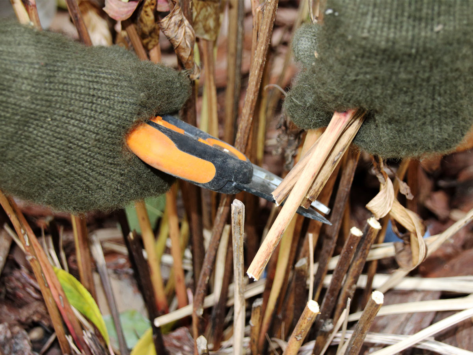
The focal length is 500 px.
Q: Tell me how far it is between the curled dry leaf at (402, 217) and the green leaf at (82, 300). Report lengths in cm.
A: 24.4 centimeters.
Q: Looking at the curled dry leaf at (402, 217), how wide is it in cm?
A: 2.8 centimeters.
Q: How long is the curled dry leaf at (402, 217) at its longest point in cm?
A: 6.8 centimeters.
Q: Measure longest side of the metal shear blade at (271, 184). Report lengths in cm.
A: 6.9 centimeters.
